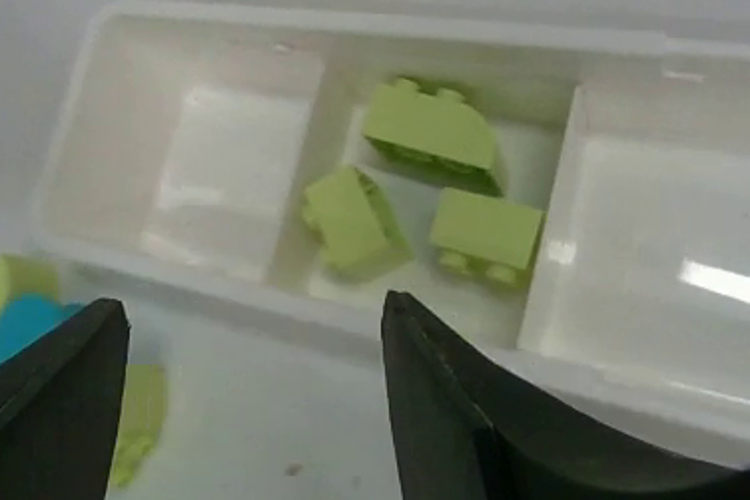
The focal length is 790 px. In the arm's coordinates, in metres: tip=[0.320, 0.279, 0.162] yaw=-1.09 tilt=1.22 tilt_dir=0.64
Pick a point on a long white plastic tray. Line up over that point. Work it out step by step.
Long white plastic tray: at (723, 184)
Going straight down, the gripper lands at: (431, 379)
Error right in the picture ~ 0.099 m
Error up in the picture ~ 0.054 m
Picture right, in the arm's axes = (cos(yaw), sin(yaw)) = (cos(-1.09), sin(-1.09)) = (0.462, -0.887)
Picture up, in the arm's axes = (-sin(yaw), cos(yaw)) = (0.887, 0.462)
Move = error right * picture right + error up * picture up = 0.099 * (0.462, -0.887) + 0.054 * (0.887, 0.462) = (0.094, -0.063) m
Target = tip + move = (0.320, 0.279) + (0.094, -0.063) = (0.414, 0.216) m
Length of the move = sqrt(0.094**2 + (-0.063)**2) = 0.113 m
Lined up before the move (within 0.02 m)? 0.113 >= 0.02, so no
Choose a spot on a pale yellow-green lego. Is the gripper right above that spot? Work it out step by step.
Pale yellow-green lego: at (12, 275)
Going straight down, the gripper lands at: (431, 379)
Error right in the picture ~ -0.167 m
Error up in the picture ~ 0.049 m
Picture right, in the arm's axes = (cos(yaw), sin(yaw)) = (cos(-1.09), sin(-1.09)) = (0.462, -0.887)
Picture up, in the arm's axes = (-sin(yaw), cos(yaw)) = (0.887, 0.462)
Move = error right * picture right + error up * picture up = -0.167 * (0.462, -0.887) + 0.049 * (0.887, 0.462) = (-0.034, 0.171) m
Target = tip + move = (0.320, 0.279) + (-0.034, 0.171) = (0.286, 0.450) m
Length of the move = sqrt((-0.034)**2 + 0.171**2) = 0.174 m
Lined up (within 0.02 m)? 0.174 >= 0.02, so no
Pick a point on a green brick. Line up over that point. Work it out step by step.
Green brick: at (483, 236)
Going straight down, the gripper lands at: (431, 379)
Error right in the picture ~ 0.028 m
Error up in the picture ~ 0.038 m
Picture right, in the arm's axes = (cos(yaw), sin(yaw)) = (cos(-1.09), sin(-1.09)) = (0.462, -0.887)
Picture up, in the arm's axes = (-sin(yaw), cos(yaw)) = (0.887, 0.462)
Move = error right * picture right + error up * picture up = 0.028 * (0.462, -0.887) + 0.038 * (0.887, 0.462) = (0.047, -0.007) m
Target = tip + move = (0.320, 0.279) + (0.047, -0.007) = (0.367, 0.272) m
Length of the move = sqrt(0.047**2 + (-0.007)**2) = 0.048 m
Lined up before the move (within 0.02 m)? 0.048 >= 0.02, so no
